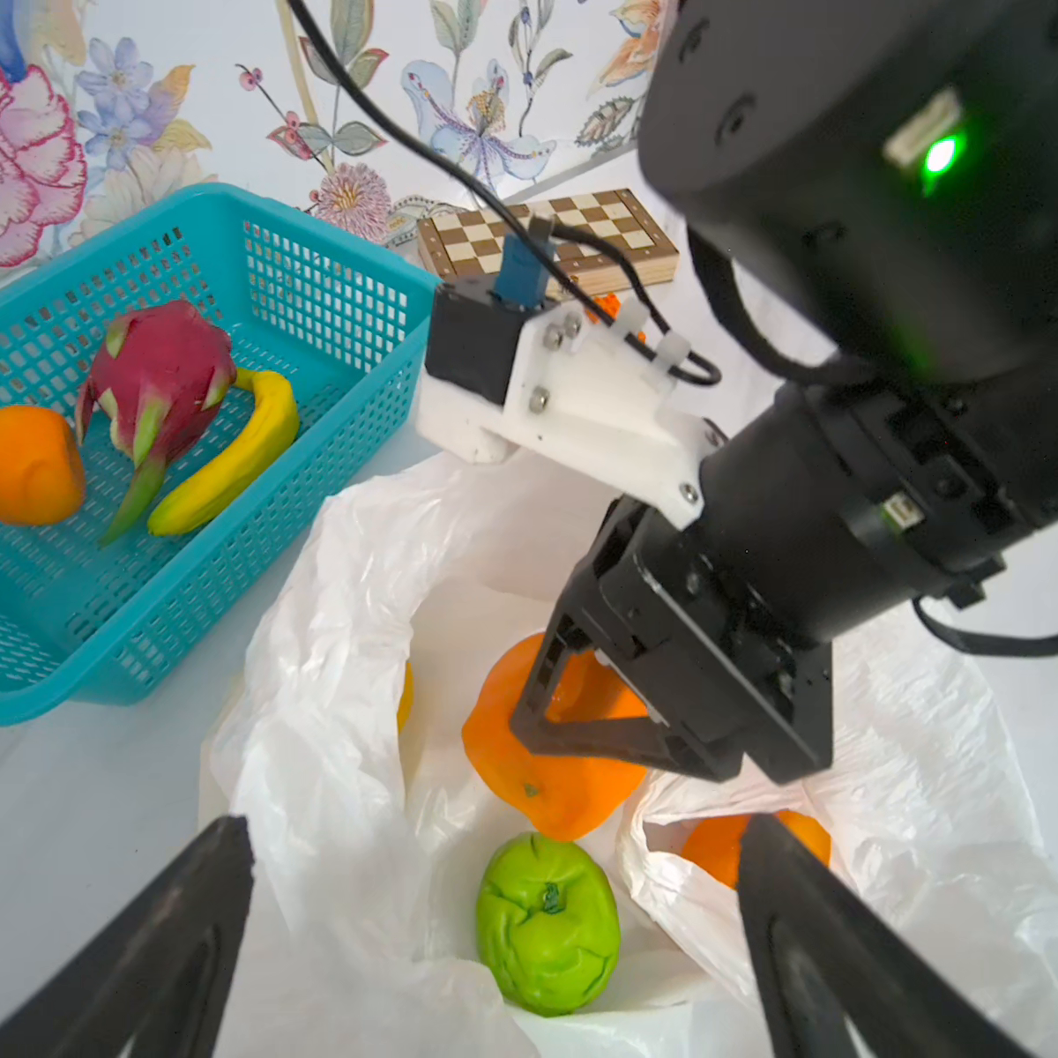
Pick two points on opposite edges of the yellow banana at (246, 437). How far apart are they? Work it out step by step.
Actual span ≈ 13.1 cm
Opposite edges: (188, 532), (283, 378)
Span in the image = √((283 − 188)² + (532 − 378)²) = 181 px
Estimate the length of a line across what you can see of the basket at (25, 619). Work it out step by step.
Actual span ≈ 26.3 cm
Opposite edges: (23, 279), (216, 621)
Span in the image = √((216 − 23)² + (621 − 279)²) = 393 px
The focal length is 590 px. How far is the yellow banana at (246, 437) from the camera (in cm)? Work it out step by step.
Distance = focal length × actual span / span in the image = 590 × 13.1 / 181 = 42.7 cm
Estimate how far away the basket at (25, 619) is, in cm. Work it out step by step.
Distance = focal length × actual span / span in the image = 590 × 26.3 / 393 = 39.5 cm
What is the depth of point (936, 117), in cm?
6.9
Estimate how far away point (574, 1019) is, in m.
0.248
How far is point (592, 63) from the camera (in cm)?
70.8
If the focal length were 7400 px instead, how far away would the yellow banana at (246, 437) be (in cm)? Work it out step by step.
Distance = focal length × actual span / span in the image = 7400 × 13.1 / 181 = 535.6 cm
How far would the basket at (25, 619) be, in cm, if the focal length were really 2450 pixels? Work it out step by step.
Distance = focal length × actual span / span in the image = 2450 × 26.3 / 393 = 164.0 cm
